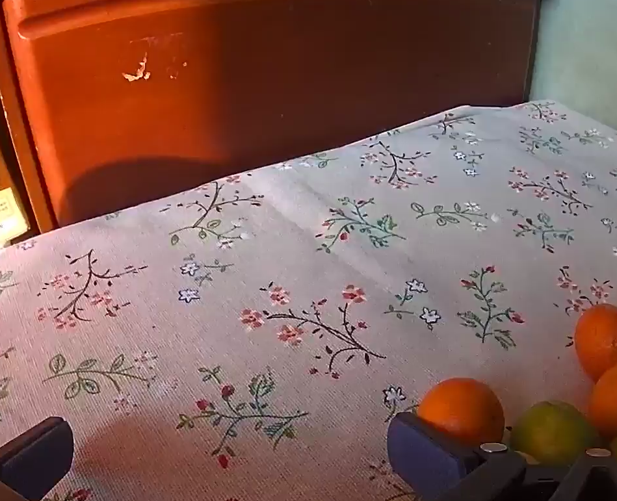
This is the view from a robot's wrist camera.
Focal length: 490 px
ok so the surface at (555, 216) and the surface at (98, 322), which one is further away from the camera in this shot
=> The surface at (555, 216).
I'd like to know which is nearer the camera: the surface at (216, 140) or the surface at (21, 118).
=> The surface at (21, 118).
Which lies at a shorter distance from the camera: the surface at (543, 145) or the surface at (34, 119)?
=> The surface at (34, 119).
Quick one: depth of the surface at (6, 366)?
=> 164 millimetres.
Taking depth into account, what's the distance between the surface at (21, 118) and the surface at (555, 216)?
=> 312 millimetres.
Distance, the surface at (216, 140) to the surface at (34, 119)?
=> 109 millimetres.
